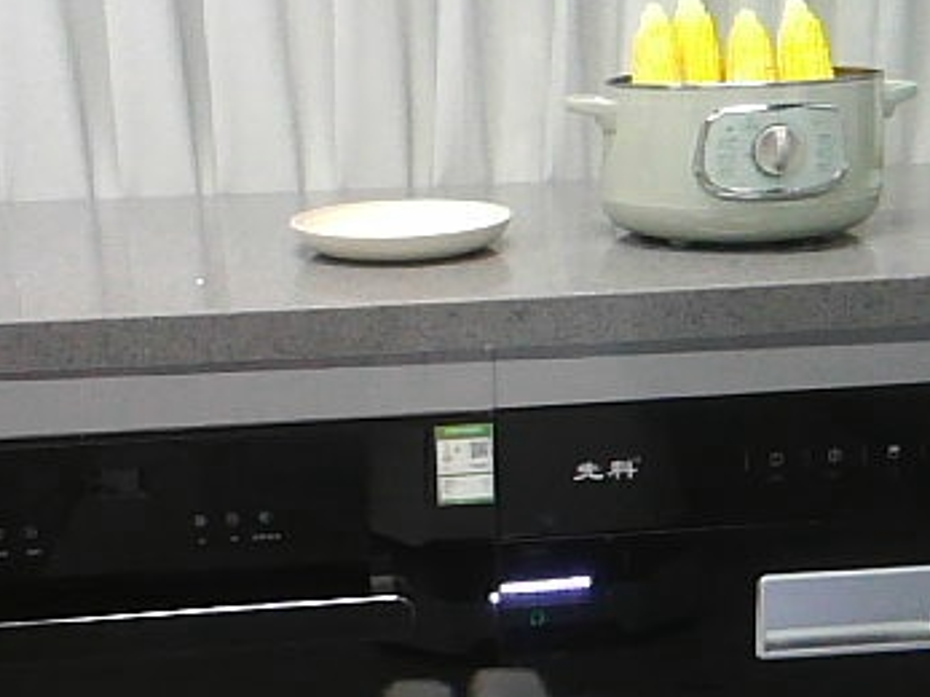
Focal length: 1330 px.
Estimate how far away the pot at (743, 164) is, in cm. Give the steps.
True span: about 13.0 cm
Opposite edges: (740, 85), (746, 243)
Span in pixels = sqrt((746 - 740)^2 + (243 - 85)^2) = 158 px
Depth = focal length * true span / span in pixels = 1330 * 13.0 / 158 = 109.4 cm
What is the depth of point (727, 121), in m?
1.098
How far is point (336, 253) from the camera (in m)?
1.164
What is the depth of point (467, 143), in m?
1.418
